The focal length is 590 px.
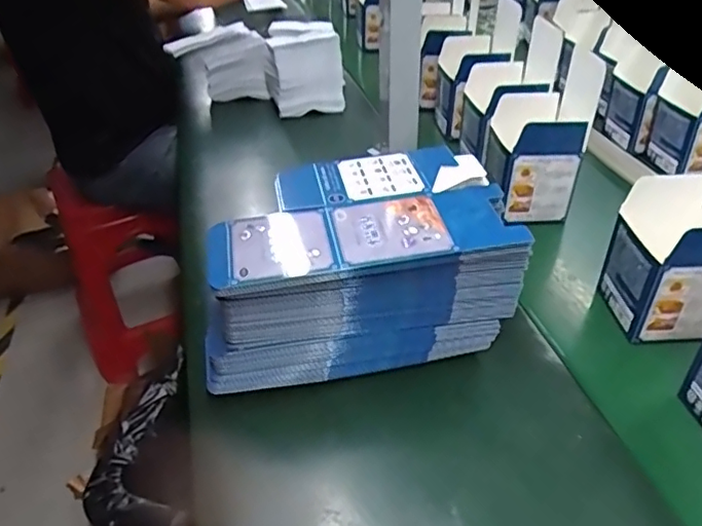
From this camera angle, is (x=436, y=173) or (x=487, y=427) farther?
(x=436, y=173)

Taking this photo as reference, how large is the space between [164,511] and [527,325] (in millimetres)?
432

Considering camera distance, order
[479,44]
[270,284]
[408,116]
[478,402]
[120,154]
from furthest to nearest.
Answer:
[120,154], [479,44], [408,116], [478,402], [270,284]

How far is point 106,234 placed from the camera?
124.3cm

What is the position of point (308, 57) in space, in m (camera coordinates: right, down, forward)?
(-0.060, -0.292, 0.832)

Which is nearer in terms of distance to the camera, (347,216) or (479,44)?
(347,216)

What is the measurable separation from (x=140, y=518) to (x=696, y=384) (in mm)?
557

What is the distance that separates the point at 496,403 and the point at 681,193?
246 mm

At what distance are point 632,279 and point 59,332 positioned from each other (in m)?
1.396

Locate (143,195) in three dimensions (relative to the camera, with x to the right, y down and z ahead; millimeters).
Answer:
(-424, -137, 1199)

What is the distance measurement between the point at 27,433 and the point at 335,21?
1165 millimetres

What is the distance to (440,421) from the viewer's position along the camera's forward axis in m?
0.461

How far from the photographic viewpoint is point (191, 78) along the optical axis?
2.979 feet

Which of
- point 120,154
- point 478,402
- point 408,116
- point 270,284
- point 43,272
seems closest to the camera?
point 270,284

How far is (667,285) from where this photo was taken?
0.484 metres

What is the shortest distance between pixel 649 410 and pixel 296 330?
299mm

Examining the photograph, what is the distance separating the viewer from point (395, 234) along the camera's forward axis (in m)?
0.446

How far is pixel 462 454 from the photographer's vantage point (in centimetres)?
43.7

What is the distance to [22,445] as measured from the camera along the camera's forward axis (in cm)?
127.1

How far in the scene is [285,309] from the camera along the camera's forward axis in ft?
1.473

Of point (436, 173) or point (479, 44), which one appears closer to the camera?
point (436, 173)

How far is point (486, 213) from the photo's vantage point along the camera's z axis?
45.7 centimetres

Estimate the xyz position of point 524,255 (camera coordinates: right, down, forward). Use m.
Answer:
(0.134, -0.006, 0.452)
